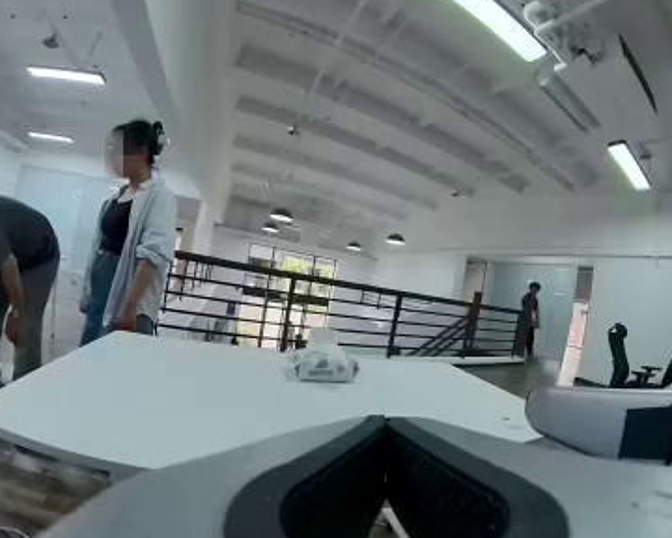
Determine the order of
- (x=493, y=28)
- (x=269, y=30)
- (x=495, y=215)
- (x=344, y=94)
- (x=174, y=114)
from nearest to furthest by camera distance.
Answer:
1. (x=493, y=28)
2. (x=174, y=114)
3. (x=269, y=30)
4. (x=344, y=94)
5. (x=495, y=215)

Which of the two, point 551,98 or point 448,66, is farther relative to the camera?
point 448,66

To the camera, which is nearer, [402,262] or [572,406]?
[572,406]

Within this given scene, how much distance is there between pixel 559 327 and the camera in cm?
382.3

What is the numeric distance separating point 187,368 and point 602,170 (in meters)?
5.452

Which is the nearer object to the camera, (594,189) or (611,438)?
(611,438)

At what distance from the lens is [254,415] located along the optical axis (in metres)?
0.467

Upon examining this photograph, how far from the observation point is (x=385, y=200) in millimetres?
5650

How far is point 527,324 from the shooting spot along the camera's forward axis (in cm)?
391.0

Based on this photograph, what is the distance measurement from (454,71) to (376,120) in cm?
166.2

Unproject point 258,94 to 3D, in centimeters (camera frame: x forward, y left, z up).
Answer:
(382.0, 119.4, 256.6)

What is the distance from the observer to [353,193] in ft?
18.257

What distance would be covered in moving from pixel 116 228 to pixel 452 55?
3081mm

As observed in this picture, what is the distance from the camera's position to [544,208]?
165.01 inches

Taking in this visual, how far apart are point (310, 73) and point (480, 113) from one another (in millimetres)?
2139

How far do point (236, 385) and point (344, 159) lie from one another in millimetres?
5236

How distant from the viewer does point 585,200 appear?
357.9 cm

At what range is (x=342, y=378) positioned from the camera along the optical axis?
0.687 m

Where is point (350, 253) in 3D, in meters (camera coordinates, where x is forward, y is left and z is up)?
(5.668, -0.276, 0.323)

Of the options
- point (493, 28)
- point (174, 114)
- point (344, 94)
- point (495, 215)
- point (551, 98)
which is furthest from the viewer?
point (495, 215)

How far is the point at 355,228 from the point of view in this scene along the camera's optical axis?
567.6 centimetres

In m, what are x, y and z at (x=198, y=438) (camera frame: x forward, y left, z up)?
(0.371, 0.213, -0.249)

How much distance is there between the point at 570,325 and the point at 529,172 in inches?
109.16
